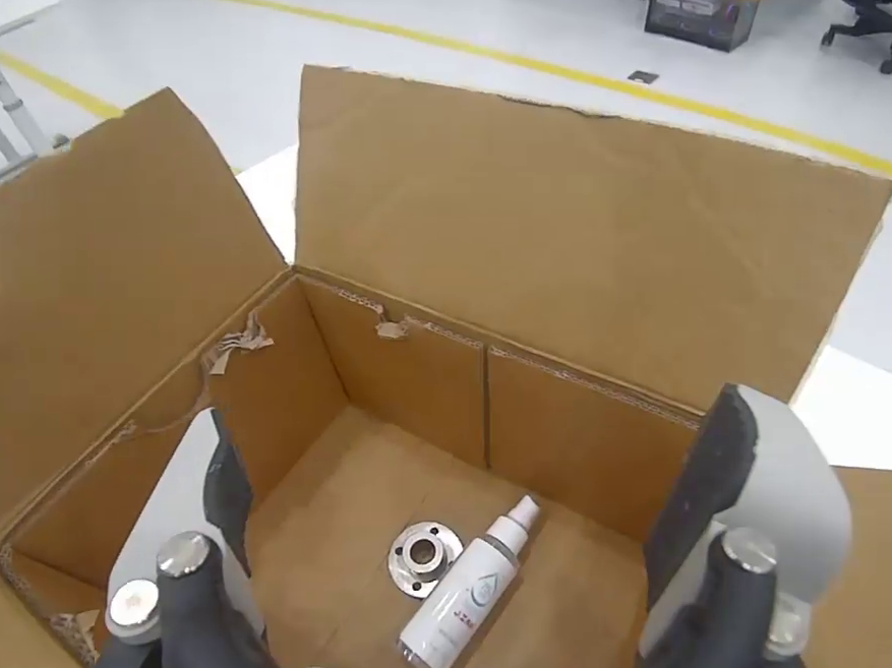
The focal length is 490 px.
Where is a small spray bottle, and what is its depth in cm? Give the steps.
Pixel: (460, 603)
Endpoints: (414, 666), (535, 504)
Size in the image = √((535 - 414)² + (666 - 504)²) = 202 px
Real size ≈ 13.0 cm
Depth = focal length × real size / size in the image = 490 × 13.0 / 202 = 31.5 cm
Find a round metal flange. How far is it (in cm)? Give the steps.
Pixel: (424, 551)
Endpoints: (398, 585), (444, 525)
Size in the image = √((444 - 398)² + (585 - 525)²) = 76 px
Real size ≈ 5.3 cm
Depth = focal length × real size / size in the image = 490 × 5.3 / 76 = 34.2 cm
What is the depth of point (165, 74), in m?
2.423
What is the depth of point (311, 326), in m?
0.375
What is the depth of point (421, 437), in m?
0.423
